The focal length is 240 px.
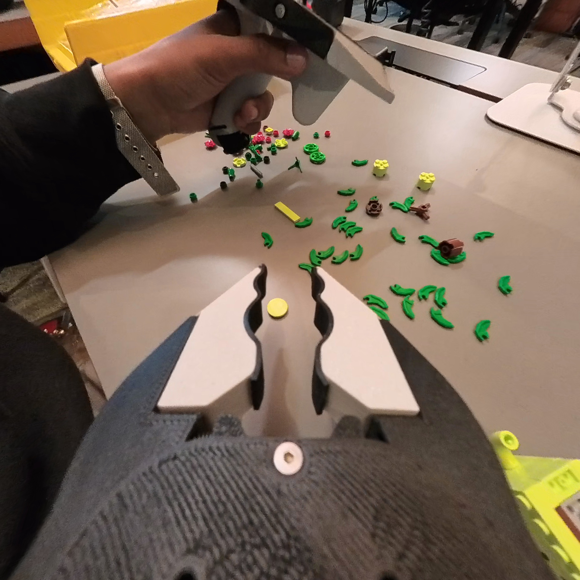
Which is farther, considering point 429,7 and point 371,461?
point 429,7

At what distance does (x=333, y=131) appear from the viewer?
326mm

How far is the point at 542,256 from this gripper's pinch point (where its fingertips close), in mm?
227

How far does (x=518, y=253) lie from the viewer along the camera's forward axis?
0.701ft

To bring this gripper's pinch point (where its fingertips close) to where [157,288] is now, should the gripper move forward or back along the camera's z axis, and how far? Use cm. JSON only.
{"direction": "forward", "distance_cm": 5.0}

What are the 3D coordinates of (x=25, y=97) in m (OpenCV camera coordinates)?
(-0.188, -0.137, 0.173)

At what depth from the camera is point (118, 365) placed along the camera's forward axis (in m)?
0.170

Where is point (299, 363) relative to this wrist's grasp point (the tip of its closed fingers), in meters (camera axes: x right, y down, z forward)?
(0.006, 0.065, 0.016)

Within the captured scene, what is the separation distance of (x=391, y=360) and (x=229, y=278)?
6.20 inches

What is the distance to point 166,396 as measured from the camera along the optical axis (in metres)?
0.065

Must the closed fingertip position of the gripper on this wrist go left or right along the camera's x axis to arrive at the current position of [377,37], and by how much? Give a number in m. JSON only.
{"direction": "right", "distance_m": 0.187}

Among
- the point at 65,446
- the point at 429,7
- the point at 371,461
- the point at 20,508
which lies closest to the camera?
the point at 371,461

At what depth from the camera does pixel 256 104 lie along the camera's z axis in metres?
0.208

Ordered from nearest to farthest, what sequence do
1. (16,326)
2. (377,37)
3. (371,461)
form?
(371,461)
(16,326)
(377,37)

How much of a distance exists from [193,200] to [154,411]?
244 mm

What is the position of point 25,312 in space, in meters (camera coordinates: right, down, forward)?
(-1.048, 0.088, 0.965)

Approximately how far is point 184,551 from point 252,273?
0.097 metres

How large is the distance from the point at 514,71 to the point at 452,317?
52.5 centimetres

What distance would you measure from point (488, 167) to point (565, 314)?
0.187 meters

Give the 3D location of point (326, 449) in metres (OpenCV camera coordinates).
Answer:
(0.008, 0.033, 0.051)

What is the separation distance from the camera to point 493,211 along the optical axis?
241 millimetres

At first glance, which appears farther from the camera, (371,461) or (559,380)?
(559,380)

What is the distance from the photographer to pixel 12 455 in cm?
12.2

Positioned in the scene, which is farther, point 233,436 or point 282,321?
point 282,321

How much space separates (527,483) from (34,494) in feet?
0.748

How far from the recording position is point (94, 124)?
0.597ft

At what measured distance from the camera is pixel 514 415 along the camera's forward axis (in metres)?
0.149
